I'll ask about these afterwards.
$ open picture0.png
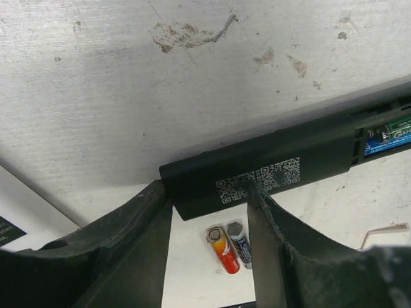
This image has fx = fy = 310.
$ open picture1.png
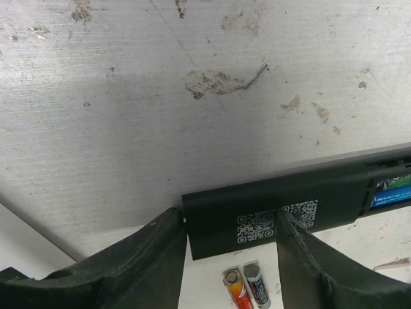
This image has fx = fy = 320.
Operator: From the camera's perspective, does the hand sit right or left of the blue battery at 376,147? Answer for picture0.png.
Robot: left
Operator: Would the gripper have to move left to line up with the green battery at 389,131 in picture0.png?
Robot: nope
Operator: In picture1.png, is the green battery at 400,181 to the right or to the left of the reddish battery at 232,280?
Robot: right
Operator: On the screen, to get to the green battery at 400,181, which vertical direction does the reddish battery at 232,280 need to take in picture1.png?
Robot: up
